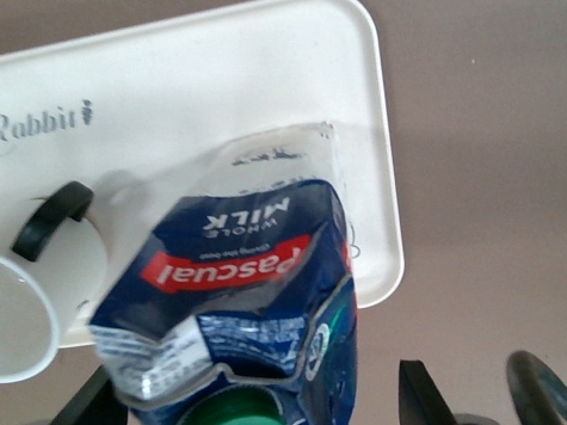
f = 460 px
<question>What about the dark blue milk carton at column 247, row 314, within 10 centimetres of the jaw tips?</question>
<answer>yep</answer>
